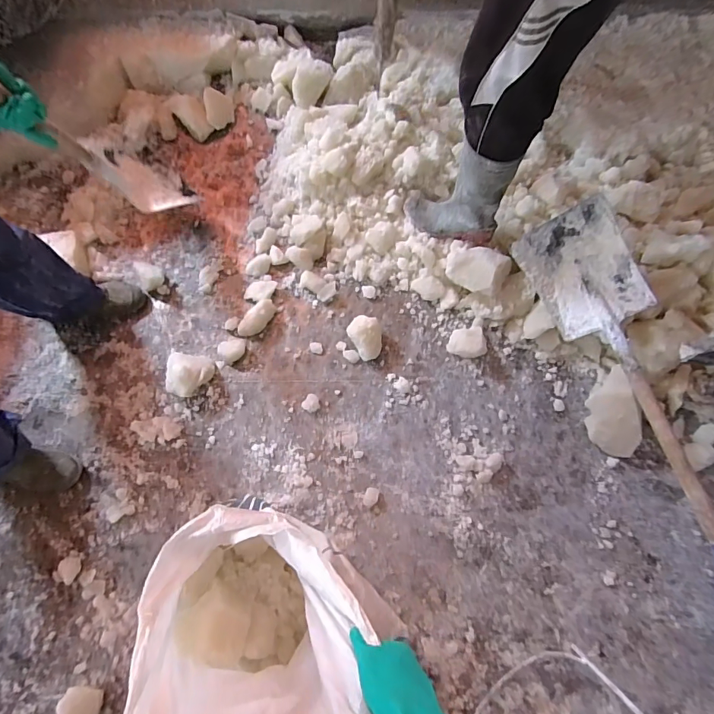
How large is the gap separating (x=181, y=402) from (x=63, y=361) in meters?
0.358

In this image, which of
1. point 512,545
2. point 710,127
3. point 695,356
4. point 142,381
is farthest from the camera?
point 710,127

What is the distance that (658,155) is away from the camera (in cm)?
136.2

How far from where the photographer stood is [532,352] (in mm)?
1214

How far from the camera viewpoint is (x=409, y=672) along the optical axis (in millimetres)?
492

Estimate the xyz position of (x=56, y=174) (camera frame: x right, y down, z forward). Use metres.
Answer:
(-0.929, -0.565, 1.344)

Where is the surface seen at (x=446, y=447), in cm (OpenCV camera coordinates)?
(22.9, 23.3, 111.6)

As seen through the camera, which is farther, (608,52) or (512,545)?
(608,52)

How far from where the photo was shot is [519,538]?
3.494 feet

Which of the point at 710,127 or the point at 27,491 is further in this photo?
the point at 710,127

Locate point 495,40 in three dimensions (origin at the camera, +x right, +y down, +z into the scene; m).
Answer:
(0.239, -0.545, 0.748)

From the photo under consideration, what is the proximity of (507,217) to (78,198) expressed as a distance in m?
1.276

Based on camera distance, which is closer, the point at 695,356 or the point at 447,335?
the point at 695,356

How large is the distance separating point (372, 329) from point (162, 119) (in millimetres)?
1000

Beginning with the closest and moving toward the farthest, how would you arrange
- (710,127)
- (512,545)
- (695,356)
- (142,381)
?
(695,356), (512,545), (142,381), (710,127)

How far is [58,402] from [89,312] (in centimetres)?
25.2

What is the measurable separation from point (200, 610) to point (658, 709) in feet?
3.322

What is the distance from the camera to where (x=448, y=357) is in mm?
1213

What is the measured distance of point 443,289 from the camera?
4.112ft

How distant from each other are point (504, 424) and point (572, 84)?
1069 millimetres

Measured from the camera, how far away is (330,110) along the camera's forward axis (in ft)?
4.524

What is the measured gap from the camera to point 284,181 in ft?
4.407

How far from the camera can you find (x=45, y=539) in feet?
3.432
